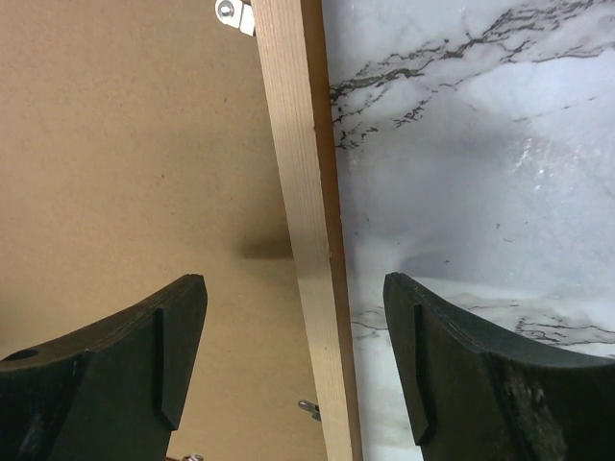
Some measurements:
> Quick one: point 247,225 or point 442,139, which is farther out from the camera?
Point 247,225 is farther.
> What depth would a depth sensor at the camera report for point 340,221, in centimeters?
Point 340,221 sits about 15.4 centimetres away.
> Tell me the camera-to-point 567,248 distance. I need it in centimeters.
The depth is 13.2 centimetres.
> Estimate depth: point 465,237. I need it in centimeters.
Its depth is about 14.1 centimetres.
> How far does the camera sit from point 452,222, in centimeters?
Point 452,222 sits about 14.0 centimetres away.
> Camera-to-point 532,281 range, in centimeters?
I'd estimate 14.2 centimetres.
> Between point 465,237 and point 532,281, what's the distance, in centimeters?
Close to 3.1 centimetres.
